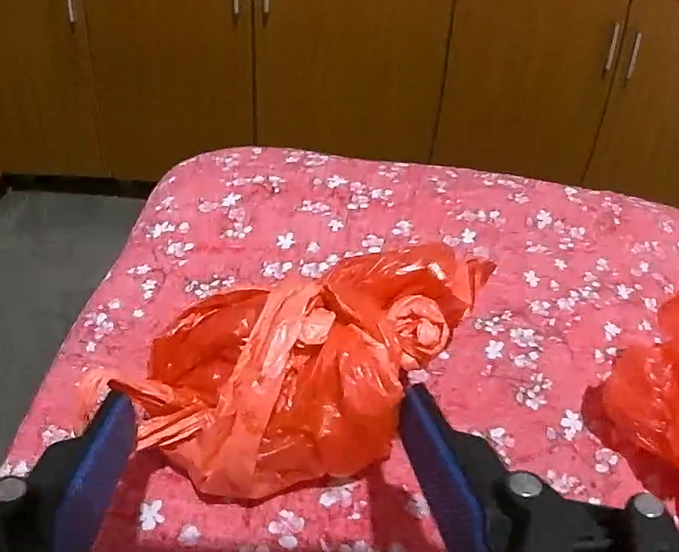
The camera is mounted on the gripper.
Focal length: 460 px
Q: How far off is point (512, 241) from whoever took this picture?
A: Roughly 9.9 in.
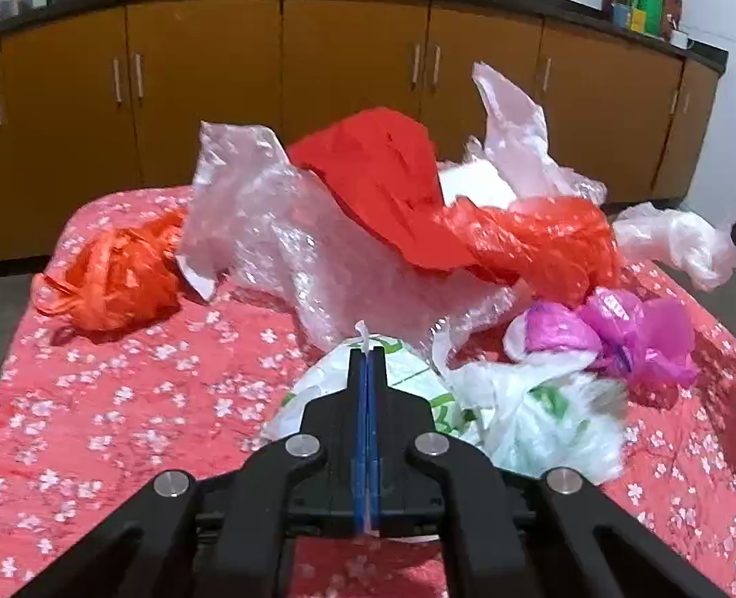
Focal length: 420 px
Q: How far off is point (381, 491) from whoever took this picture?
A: Roughly 2.8 in.
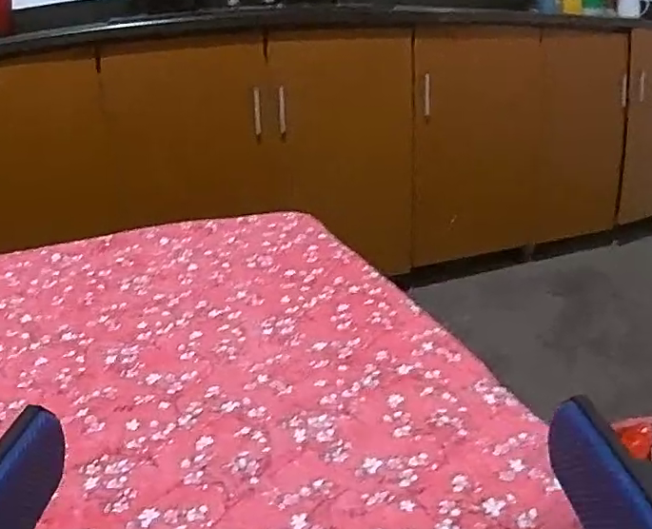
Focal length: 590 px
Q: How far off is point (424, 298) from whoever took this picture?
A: Roughly 64.2 in.
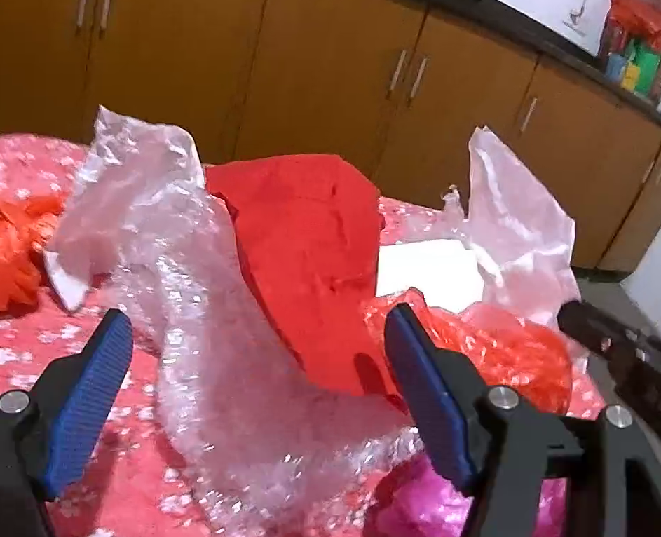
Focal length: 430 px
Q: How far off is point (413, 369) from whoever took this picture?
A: Roughly 4.0 in.
